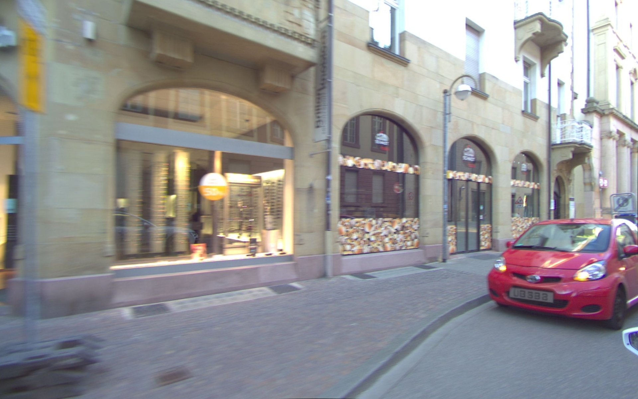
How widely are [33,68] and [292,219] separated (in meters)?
4.55

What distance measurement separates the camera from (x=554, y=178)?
15.6 m

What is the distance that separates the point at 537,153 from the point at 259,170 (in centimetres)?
1199

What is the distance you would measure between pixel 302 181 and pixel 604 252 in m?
4.92

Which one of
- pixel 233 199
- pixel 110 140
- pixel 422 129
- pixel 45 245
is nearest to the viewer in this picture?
pixel 45 245

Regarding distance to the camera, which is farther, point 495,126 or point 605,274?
point 495,126

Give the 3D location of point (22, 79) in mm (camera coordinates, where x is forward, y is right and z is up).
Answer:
(2486, -2269, 894)

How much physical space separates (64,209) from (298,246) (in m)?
3.78

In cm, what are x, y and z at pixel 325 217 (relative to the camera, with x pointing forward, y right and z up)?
(685, 9, -31)

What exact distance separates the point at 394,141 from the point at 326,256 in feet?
21.7

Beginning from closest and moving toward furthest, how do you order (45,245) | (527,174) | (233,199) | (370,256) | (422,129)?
(45,245) < (370,256) < (422,129) < (233,199) < (527,174)

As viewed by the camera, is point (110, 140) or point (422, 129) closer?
point (110, 140)

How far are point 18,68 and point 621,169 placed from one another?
2972 centimetres

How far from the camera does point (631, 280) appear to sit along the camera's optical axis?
487 cm

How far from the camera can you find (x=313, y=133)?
668 cm

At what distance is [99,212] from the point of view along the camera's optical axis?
4.54 meters

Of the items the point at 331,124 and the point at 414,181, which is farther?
the point at 414,181

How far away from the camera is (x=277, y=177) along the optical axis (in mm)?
7875

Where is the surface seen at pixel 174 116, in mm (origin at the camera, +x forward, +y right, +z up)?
(7795, -3510, 1947)

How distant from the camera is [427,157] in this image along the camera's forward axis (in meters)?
9.12

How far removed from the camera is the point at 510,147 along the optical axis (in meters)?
12.2

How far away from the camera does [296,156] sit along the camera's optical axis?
257 inches

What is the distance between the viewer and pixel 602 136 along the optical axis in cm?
1976
